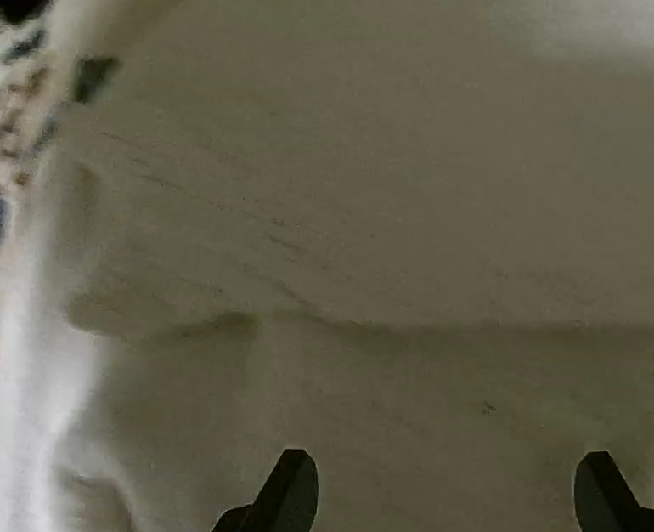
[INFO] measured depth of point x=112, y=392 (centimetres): 17.0
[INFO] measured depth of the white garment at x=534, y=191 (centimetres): 12.1
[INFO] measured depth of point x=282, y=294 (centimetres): 14.8
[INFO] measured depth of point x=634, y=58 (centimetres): 11.7
